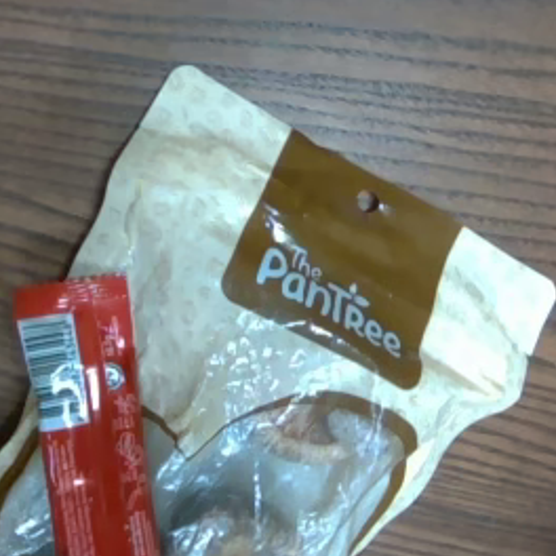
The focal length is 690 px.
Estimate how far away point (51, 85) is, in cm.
21.8
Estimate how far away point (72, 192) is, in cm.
22.0
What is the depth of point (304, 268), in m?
0.208
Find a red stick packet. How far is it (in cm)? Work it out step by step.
Location: (74, 319)
Edges: (44, 458), (142, 444)
Apparent span = √((142 − 44)² + (458 − 444)²) = 99 px
Actual span ≈ 2.8 cm
Depth = focal length × actual span / apparent span = 690 × 2.8 / 99 = 19.5 cm
